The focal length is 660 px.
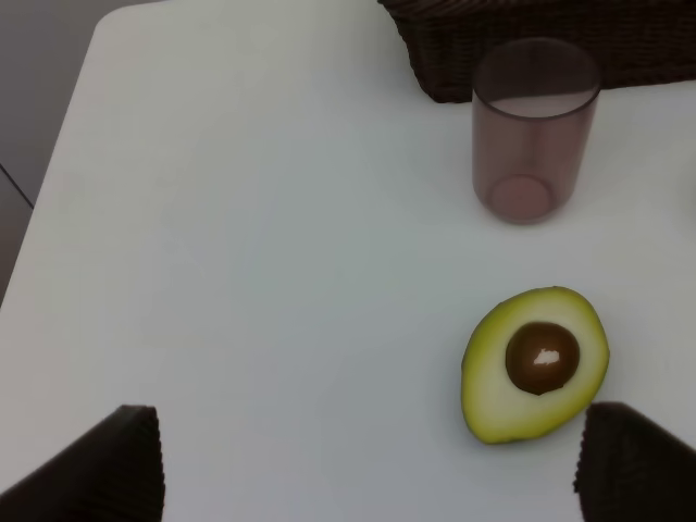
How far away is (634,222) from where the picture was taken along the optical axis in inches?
14.89

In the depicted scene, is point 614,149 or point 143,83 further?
point 143,83

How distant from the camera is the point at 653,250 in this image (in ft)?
1.201

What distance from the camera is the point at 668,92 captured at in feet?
1.414

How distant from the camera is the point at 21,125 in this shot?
704mm

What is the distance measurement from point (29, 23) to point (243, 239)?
0.370m

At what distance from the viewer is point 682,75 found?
42.4 cm

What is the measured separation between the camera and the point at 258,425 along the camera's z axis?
0.334 metres

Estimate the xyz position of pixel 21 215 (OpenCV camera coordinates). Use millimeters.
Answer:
(-378, -49, 775)

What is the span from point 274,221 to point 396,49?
0.566ft

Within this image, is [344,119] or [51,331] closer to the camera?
[51,331]

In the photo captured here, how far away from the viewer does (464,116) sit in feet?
1.445

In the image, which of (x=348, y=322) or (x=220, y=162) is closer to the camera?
(x=348, y=322)

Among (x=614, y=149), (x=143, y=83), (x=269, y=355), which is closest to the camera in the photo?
(x=269, y=355)

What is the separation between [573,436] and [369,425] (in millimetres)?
97

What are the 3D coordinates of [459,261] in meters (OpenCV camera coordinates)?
(0.064, 0.002, 0.376)

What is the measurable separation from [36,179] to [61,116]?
0.107 m

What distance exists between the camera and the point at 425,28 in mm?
389

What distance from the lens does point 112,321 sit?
378mm

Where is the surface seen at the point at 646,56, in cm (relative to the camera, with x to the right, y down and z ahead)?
(18.3, -12.4, 40.9)

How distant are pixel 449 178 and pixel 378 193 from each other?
0.147 feet

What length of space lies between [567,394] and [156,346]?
0.215m

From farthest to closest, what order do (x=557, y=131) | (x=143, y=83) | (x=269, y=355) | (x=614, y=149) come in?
(x=143, y=83), (x=614, y=149), (x=269, y=355), (x=557, y=131)
